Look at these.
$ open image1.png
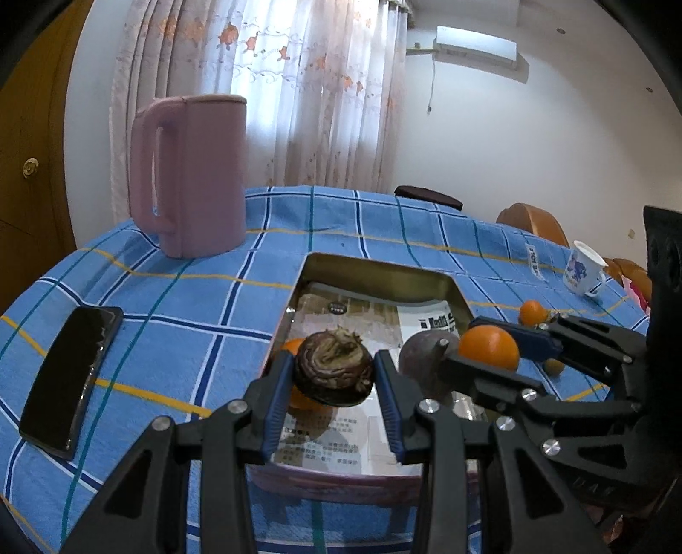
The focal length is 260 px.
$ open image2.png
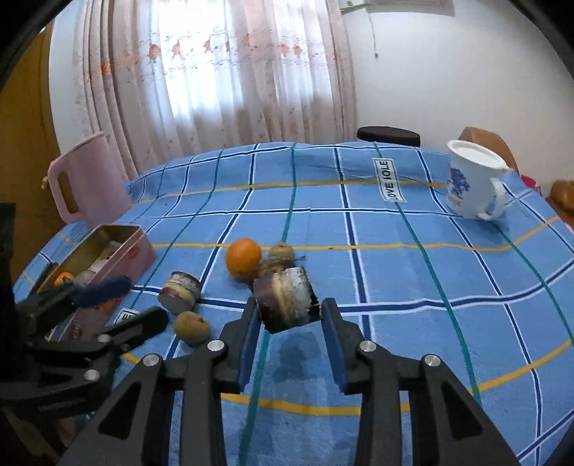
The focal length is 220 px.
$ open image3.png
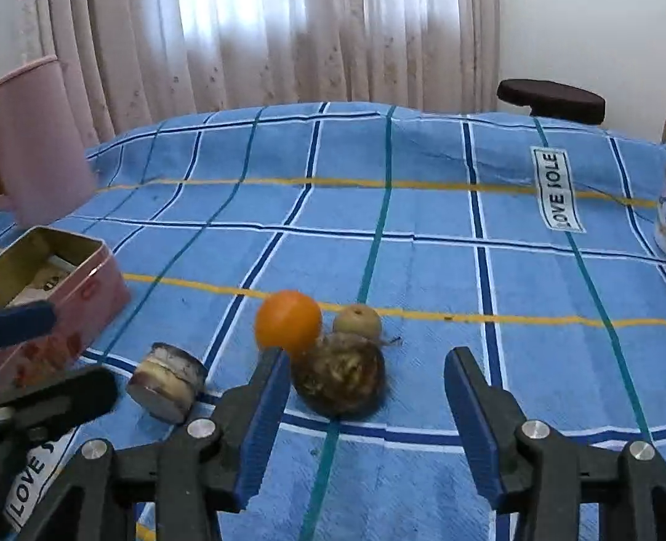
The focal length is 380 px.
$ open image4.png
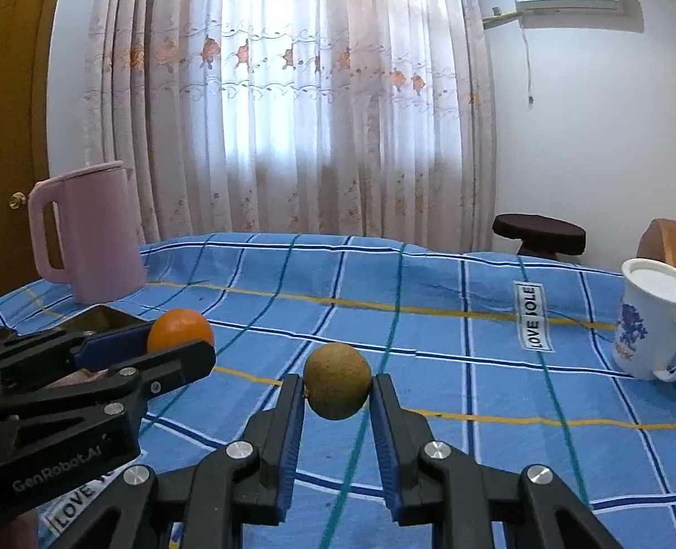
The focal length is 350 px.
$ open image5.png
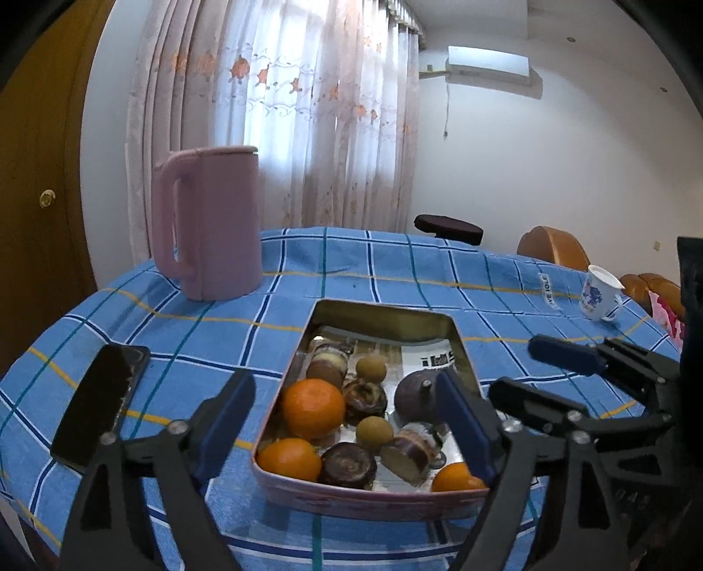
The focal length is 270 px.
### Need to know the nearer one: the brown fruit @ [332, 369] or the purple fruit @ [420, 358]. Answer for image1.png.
brown fruit

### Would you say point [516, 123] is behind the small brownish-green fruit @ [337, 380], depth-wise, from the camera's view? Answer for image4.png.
Yes

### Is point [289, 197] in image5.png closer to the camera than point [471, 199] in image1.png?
Yes

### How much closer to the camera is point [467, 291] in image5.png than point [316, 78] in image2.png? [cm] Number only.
111.1

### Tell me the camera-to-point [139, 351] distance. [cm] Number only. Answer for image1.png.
16.6

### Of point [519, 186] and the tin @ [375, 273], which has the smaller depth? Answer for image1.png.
tin @ [375, 273]

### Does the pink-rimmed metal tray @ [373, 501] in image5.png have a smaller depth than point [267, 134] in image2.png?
Yes

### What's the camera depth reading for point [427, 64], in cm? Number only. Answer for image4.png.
167.6

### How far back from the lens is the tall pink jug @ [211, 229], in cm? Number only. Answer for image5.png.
31.3

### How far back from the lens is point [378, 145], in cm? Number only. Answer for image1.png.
196.3

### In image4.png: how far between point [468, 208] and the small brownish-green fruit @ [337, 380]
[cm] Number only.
228.6

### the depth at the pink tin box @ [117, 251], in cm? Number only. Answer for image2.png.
19.5

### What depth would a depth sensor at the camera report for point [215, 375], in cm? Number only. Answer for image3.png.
19.2

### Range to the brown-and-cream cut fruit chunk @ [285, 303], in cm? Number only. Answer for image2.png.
10.9

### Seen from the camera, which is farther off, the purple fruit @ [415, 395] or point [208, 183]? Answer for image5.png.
point [208, 183]

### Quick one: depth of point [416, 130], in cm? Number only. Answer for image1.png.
214.2

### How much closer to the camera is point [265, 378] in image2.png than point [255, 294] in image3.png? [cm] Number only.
11.4

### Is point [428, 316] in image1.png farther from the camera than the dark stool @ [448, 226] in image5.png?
No

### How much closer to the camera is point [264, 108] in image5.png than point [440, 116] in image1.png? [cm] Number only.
103.8

